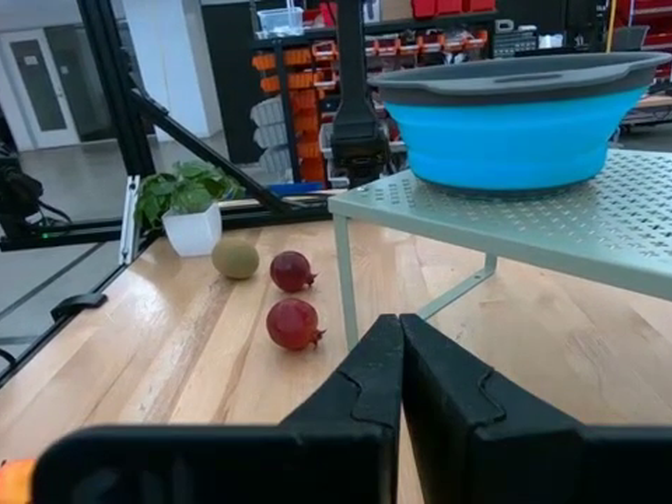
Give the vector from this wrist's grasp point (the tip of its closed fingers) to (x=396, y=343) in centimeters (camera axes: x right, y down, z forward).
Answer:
(-0.3, -0.2, -2.3)

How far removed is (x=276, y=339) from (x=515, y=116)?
0.911 ft

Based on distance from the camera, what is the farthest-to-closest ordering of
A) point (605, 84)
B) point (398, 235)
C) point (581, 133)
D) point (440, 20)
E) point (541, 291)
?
point (440, 20) → point (398, 235) → point (541, 291) → point (581, 133) → point (605, 84)

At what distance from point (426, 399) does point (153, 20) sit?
5353 millimetres

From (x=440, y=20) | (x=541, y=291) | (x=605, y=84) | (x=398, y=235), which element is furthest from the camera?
(x=440, y=20)

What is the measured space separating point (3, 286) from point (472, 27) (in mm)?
3010

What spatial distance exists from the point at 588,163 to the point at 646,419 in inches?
7.15

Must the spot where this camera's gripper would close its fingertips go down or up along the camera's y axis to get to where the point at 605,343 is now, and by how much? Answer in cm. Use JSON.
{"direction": "down", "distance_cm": 6.1}

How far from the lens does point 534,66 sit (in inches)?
15.27

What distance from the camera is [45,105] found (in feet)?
15.691

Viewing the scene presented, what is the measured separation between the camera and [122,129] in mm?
710

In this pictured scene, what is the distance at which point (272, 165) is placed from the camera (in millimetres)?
2925

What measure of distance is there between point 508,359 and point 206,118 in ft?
15.864

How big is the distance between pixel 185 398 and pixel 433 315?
24.5 centimetres

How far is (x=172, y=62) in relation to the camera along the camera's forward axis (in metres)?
4.638

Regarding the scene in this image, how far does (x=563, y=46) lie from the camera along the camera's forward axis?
348.2 centimetres

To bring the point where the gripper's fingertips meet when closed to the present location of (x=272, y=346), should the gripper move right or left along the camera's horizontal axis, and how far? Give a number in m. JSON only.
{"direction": "left", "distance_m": 0.076}

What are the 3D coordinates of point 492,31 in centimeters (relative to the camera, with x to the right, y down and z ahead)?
(76.3, -107.6, 217.8)

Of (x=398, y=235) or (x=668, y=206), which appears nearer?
(x=668, y=206)

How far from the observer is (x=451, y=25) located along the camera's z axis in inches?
84.16

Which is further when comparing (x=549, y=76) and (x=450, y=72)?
(x=450, y=72)

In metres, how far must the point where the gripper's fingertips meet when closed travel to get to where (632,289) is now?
0.158

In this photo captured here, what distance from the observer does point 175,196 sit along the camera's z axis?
628 millimetres

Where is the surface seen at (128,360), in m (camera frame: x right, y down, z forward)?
(-0.203, 0.106, 0.448)

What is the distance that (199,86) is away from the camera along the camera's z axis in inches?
182.36

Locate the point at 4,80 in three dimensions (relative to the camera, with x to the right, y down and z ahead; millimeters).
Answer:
(-3359, -1740, 4680)

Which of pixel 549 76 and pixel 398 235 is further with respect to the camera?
pixel 398 235
